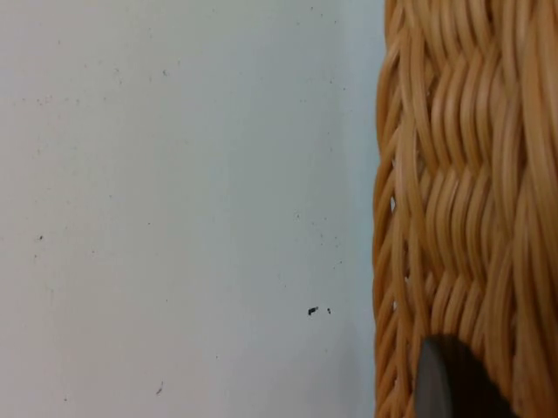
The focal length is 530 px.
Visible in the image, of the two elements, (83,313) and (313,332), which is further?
(313,332)

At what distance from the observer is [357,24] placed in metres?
0.32

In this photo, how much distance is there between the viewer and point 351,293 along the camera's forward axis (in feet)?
1.04

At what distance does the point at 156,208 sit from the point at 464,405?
0.18 metres

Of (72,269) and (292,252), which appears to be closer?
(72,269)

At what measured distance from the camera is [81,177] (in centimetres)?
22.3

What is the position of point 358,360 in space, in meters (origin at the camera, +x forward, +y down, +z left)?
(0.319, 0.084, -0.046)

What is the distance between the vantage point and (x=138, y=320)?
0.24 metres

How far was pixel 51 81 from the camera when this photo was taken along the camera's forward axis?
0.22 metres

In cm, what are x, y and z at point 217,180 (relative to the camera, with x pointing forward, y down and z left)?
(26.2, -1.9, 3.2)

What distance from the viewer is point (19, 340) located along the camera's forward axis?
0.21 m

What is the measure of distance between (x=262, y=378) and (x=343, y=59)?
0.608 feet

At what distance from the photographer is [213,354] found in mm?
261

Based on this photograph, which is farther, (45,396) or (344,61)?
(344,61)

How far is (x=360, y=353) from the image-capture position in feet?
1.05

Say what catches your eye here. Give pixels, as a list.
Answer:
- wicker weave (462,174)

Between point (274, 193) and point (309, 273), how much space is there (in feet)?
0.16

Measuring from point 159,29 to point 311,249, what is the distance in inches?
5.36
